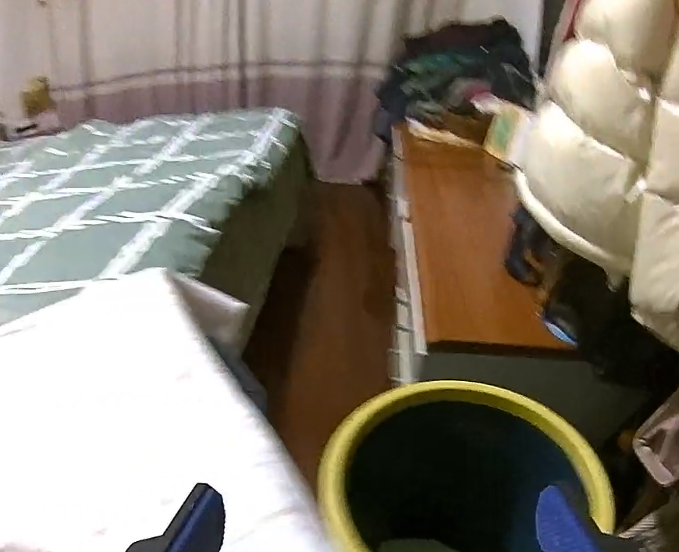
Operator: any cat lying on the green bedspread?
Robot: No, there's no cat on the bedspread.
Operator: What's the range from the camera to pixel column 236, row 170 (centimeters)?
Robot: 133.2
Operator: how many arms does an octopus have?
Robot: An octopus has eight arms.
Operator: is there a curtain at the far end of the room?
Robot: yes, there is
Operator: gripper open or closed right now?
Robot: The gripper is open, with its two fingers spread well apart.
